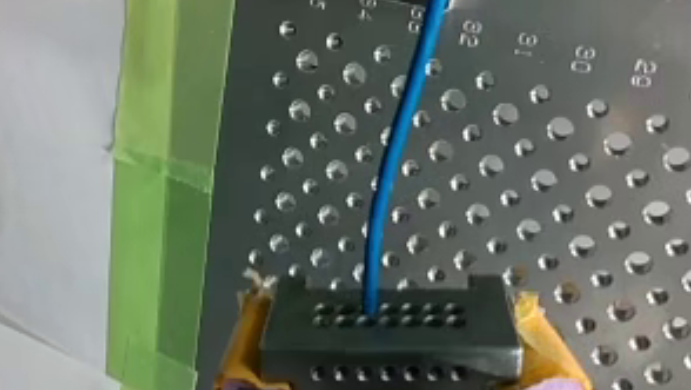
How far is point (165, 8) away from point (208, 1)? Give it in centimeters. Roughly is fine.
2cm
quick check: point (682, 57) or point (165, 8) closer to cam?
Point (682, 57)
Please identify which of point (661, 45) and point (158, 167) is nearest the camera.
Point (661, 45)
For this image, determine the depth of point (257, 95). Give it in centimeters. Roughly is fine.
29cm
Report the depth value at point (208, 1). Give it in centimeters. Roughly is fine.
29cm
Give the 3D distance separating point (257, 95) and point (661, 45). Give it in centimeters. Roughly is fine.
15cm
